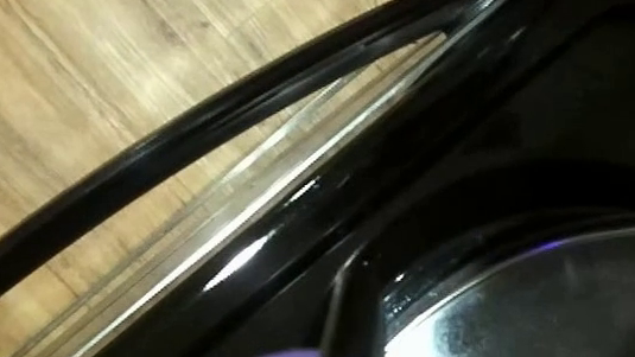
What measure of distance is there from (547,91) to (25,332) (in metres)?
1.08

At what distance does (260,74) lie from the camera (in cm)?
42.3

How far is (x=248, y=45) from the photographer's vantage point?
4.006 ft

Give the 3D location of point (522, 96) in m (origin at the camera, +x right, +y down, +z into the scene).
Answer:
(0.083, -0.033, 0.346)

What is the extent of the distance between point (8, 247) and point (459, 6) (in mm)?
236

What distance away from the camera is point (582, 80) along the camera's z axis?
345 millimetres

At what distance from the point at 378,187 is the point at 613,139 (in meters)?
0.10

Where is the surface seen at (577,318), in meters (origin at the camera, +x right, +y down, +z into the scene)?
(0.087, 0.047, 0.283)

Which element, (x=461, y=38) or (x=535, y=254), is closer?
(x=535, y=254)

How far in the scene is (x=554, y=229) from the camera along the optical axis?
0.28 metres

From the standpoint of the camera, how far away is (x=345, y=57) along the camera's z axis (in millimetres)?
421

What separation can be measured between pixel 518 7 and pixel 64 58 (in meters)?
0.99

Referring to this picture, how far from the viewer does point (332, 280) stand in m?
0.36

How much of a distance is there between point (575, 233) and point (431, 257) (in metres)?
0.08

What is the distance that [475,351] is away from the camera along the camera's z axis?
11.28 inches

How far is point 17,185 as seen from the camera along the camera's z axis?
1.26m

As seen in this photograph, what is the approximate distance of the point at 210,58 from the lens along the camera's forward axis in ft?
4.02

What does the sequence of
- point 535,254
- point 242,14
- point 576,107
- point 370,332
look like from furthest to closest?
point 242,14
point 576,107
point 535,254
point 370,332

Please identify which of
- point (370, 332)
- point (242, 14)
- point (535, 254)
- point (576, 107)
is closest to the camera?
point (370, 332)

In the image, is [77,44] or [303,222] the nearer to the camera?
[303,222]

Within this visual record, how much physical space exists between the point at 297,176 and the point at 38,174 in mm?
965

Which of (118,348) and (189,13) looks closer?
(118,348)

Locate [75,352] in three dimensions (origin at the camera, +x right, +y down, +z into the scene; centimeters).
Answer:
(-10.2, 7.5, 39.4)
